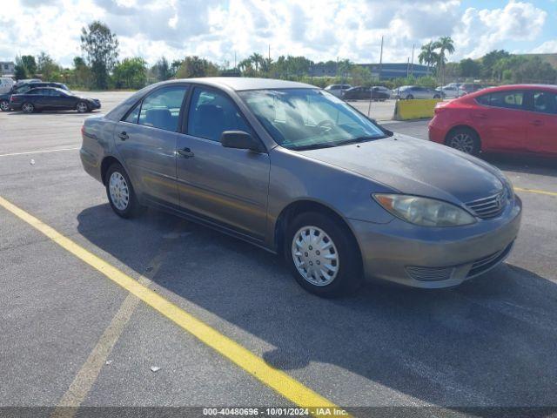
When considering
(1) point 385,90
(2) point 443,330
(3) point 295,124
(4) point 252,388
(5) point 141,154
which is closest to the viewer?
(4) point 252,388

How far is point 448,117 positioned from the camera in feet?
30.5

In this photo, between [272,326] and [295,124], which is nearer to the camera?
[272,326]

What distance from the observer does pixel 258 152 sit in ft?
12.7

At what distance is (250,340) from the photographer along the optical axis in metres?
3.11

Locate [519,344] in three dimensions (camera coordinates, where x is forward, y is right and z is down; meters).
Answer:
(3.04, 1.53, 0.86)

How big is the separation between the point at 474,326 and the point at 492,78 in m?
86.8

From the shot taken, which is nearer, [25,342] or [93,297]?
[25,342]

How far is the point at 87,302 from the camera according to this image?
3617mm

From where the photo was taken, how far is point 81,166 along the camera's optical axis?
29.4 ft

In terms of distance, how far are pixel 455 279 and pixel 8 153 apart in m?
10.3

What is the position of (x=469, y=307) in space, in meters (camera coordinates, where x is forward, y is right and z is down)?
(3.51, 1.40, 0.72)

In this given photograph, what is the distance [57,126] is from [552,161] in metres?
15.6

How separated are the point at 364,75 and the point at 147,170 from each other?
63658 millimetres

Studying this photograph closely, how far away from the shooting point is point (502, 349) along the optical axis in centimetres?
299

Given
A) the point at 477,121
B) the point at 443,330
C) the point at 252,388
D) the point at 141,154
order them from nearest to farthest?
1. the point at 252,388
2. the point at 443,330
3. the point at 141,154
4. the point at 477,121

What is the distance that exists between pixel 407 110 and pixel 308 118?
1644cm

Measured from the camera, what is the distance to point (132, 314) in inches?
136

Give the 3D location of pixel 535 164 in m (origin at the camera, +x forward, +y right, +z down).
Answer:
(9.13, 4.89, -0.85)

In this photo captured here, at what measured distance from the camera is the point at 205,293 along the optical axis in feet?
12.4

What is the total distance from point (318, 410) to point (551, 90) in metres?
7.98

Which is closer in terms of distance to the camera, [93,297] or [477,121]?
[93,297]

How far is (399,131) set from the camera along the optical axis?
47.8ft
